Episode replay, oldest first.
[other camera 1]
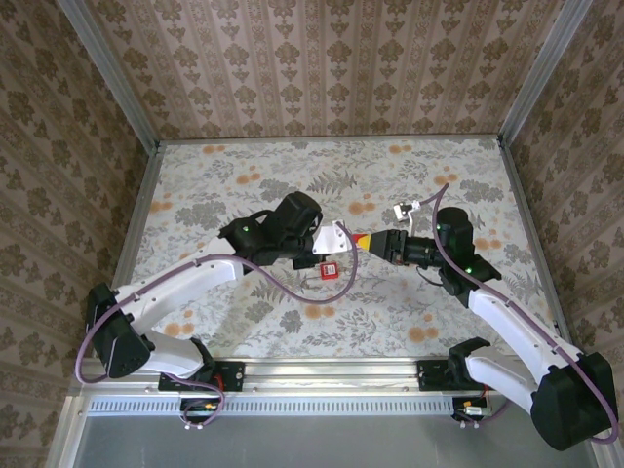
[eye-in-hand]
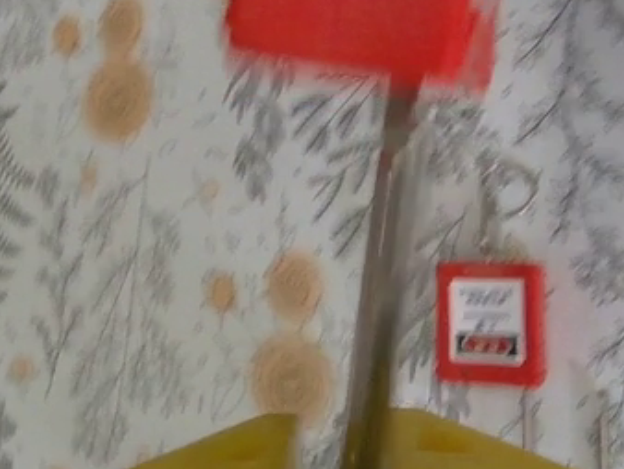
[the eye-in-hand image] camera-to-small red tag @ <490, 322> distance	26.4 centimetres.
